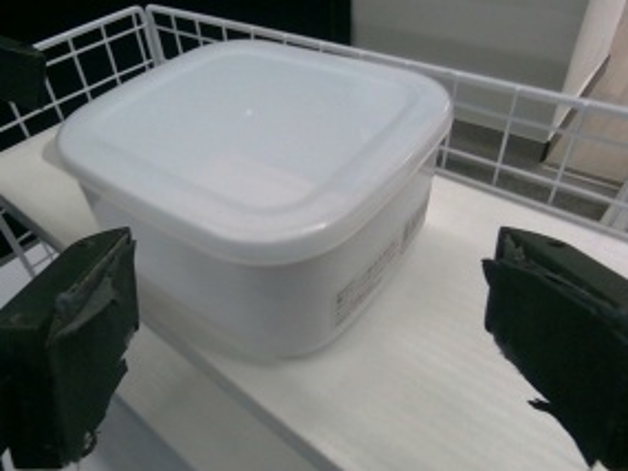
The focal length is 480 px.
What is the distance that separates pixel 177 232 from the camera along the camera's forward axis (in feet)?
0.44

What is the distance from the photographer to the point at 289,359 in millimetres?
168

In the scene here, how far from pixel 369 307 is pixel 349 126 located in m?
0.07

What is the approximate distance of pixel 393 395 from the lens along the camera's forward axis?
15.8 centimetres

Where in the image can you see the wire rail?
(578, 106)

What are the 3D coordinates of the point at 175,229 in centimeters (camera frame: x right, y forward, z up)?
(-4.0, 13.4, 0.2)

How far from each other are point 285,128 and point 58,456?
123mm

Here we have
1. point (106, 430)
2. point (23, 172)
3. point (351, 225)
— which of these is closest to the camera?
point (351, 225)

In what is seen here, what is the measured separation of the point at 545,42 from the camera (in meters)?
1.35

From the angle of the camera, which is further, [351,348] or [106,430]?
[106,430]

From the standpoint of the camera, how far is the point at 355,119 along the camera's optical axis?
0.17 metres

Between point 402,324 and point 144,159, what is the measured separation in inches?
4.24

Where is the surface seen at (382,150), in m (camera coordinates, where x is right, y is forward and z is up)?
(0.021, 0.149, 0.026)

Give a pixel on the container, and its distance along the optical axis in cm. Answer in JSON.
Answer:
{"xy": [258, 172], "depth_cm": 14.7}

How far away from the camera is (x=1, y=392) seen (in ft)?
0.19

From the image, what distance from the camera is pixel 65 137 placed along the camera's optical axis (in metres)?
0.17

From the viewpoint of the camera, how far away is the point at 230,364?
0.550ft

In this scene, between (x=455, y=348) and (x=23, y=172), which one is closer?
(x=455, y=348)

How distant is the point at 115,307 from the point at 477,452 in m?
0.12
